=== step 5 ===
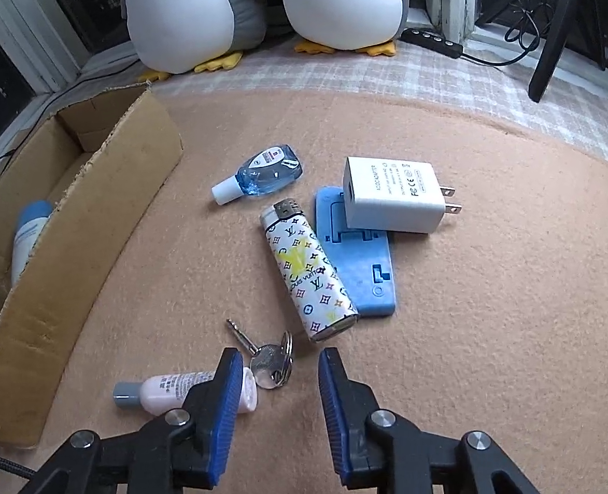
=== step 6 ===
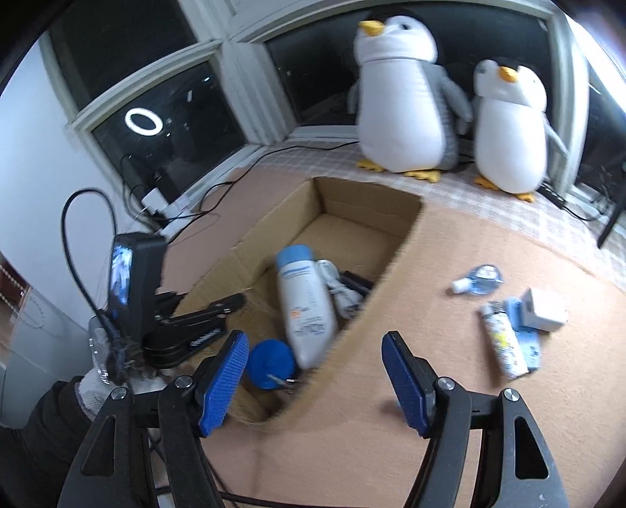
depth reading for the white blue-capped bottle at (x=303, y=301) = 0.230 metres
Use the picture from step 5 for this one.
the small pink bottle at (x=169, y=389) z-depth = 0.122 metres
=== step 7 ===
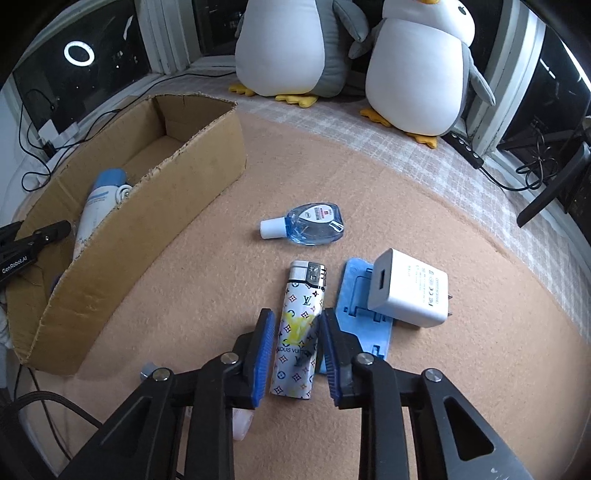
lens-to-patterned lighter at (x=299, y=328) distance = 0.113 metres
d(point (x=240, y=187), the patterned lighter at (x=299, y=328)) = 0.128 metres
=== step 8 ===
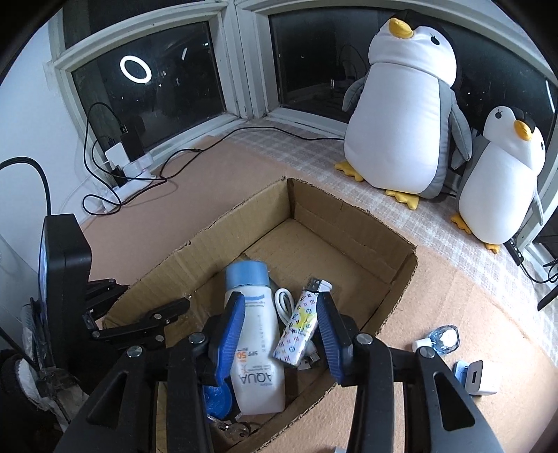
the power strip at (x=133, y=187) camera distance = 0.361 metres
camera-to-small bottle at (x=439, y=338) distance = 0.152 metres
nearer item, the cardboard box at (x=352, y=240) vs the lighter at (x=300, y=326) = the lighter
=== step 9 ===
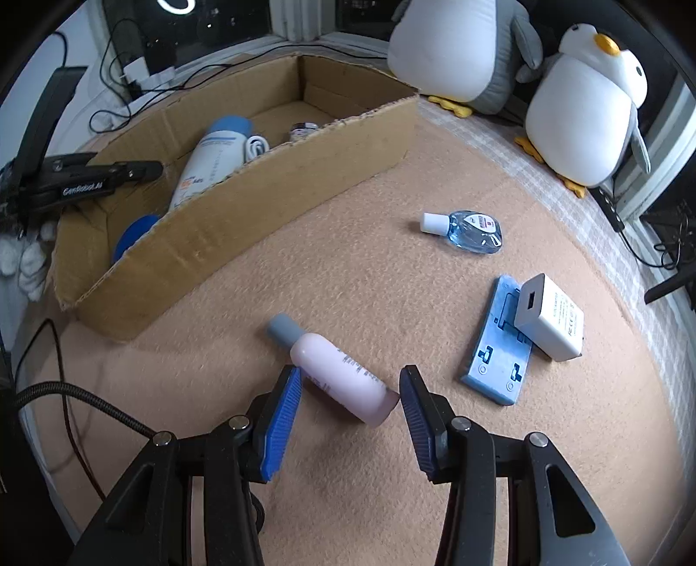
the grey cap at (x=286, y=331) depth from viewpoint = 0.132 metres
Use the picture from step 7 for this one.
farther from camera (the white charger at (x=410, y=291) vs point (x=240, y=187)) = point (x=240, y=187)
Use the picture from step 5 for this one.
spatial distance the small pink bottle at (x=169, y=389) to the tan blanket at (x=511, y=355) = 0.159 metres
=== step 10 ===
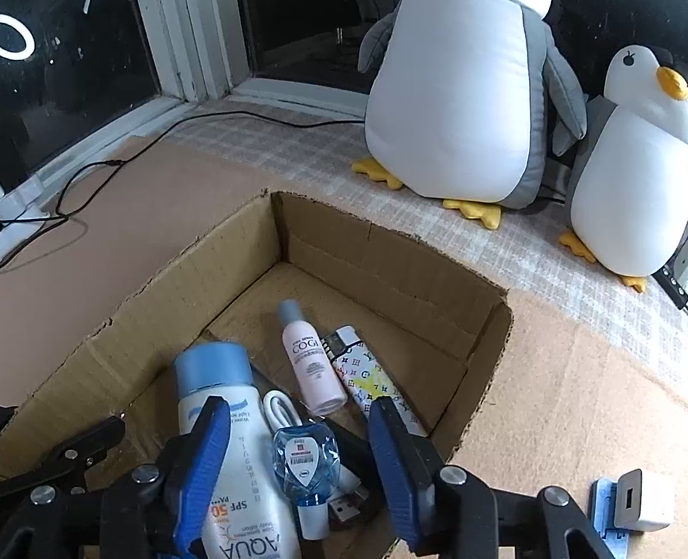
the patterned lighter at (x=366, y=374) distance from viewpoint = 0.192 metres
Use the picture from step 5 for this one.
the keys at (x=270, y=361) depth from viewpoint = 0.141 metres
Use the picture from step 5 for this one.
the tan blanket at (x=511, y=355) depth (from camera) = 0.122 metres
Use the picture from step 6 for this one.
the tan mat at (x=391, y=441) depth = 0.156 metres
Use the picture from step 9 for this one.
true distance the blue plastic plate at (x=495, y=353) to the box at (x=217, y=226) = 0.163 metres
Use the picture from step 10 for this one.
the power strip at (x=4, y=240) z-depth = 0.277 metres
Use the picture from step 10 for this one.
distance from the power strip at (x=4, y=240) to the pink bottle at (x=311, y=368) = 0.397 metres
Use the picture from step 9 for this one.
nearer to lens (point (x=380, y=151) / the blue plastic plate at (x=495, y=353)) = the blue plastic plate at (x=495, y=353)
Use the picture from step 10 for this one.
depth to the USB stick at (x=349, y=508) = 0.149 metres
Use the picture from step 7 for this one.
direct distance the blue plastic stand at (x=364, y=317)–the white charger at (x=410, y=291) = 0.032 metres
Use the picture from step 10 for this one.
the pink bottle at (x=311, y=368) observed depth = 0.185 metres
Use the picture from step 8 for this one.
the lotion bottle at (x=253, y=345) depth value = 0.159 metres
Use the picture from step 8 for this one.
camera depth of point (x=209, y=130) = 0.503 metres
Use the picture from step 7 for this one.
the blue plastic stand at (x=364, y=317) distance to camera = 0.128 metres
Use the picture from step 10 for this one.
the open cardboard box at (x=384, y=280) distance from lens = 0.222 metres
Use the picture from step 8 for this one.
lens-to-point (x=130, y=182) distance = 0.355 metres
